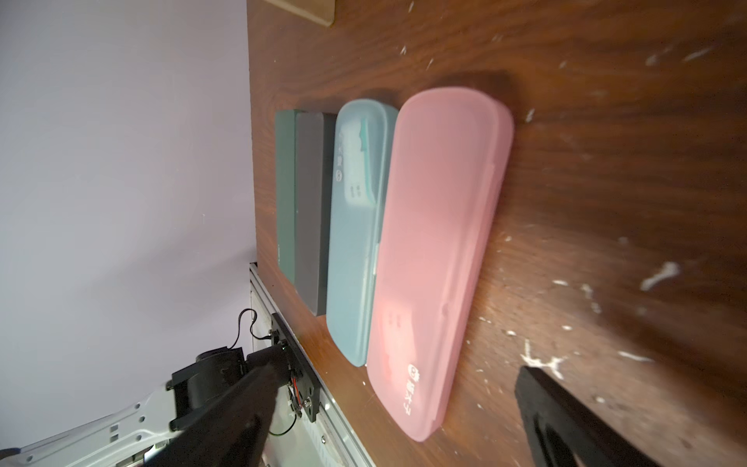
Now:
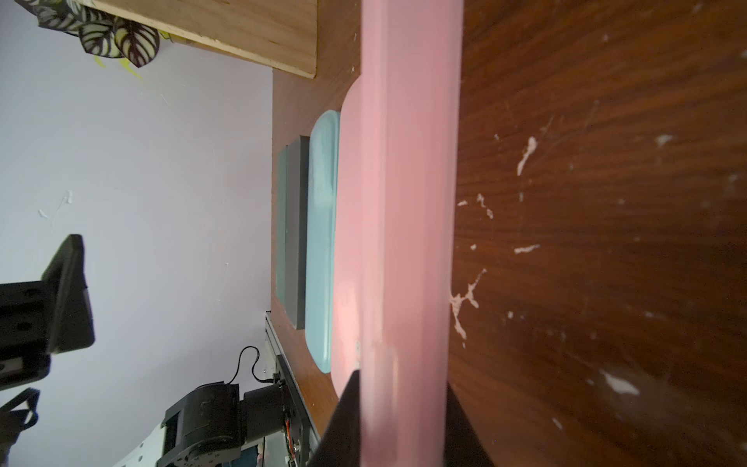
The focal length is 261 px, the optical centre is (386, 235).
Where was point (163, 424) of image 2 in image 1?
[170, 387]
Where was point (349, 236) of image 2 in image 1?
[402, 258]
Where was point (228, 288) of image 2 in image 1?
[207, 242]
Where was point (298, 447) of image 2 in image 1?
[308, 403]
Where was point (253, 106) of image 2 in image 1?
[220, 22]
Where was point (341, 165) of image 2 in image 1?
[392, 177]
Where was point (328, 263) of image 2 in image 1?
[366, 269]
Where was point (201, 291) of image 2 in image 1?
[177, 245]
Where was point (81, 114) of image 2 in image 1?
out of view
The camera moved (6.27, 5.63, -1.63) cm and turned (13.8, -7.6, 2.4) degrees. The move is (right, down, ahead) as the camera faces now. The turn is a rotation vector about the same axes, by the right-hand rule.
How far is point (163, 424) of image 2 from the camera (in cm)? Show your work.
Match in image 1: (170, 387)
Lens distortion: small, but non-square pixels can throw off triangulation
Estimated depth: about 35.1 cm
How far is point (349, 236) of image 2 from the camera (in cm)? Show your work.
Match in image 1: (402, 258)
Lens distortion: small
With the camera's turn undone = (402, 258) rotated by (-13.8, 7.6, -2.4) degrees = (442, 324)
Shift in x = 442 - 349 = 93 px
Pixels from centre = 442 - 386 = 56 px
Depth = (focal length * move right - pixels from centre * move ahead) / shift = (261 * 6.27 - 56 * (-1.63)) / 93 = (1636.47 - (-91.28)) / 93 = 1727.75 / 93 = 18.6 cm
